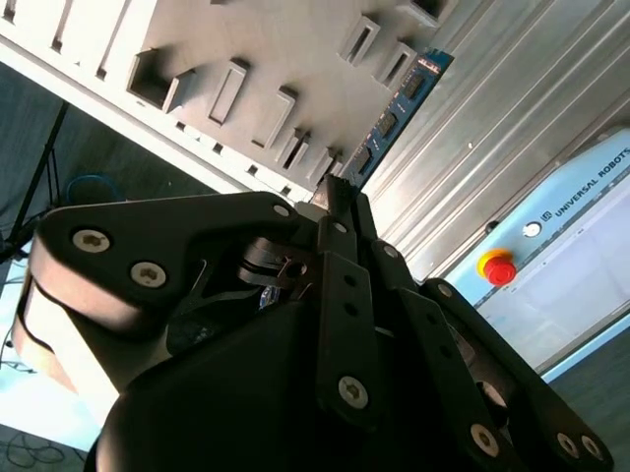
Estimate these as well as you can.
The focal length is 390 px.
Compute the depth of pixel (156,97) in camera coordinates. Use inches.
Roughly 12.8 in from the viewpoint.

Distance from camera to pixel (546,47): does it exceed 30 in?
nope

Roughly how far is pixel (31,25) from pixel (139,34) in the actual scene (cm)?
They're about 9.0 cm apart.

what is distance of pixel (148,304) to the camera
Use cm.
Maybe 6.9 cm.

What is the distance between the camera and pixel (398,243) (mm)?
Roughly 434 mm from the viewpoint.

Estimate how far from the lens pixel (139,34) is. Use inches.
It's roughly 12.9 in from the lens.

